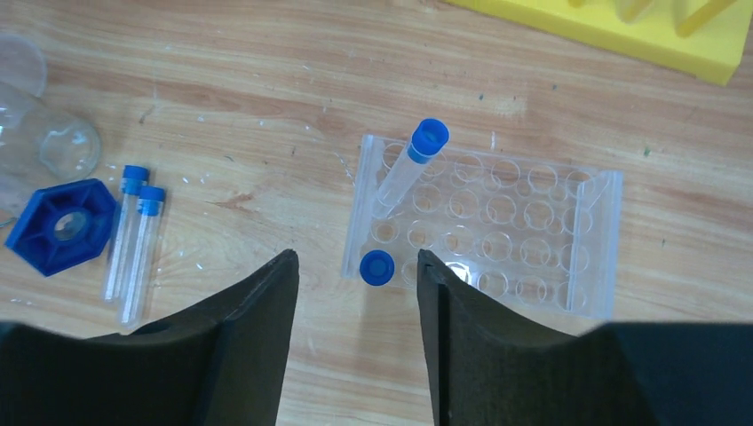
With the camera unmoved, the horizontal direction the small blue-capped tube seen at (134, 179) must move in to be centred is right.
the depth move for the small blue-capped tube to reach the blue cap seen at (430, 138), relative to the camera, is closer
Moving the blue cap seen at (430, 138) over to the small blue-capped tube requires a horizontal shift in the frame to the left.
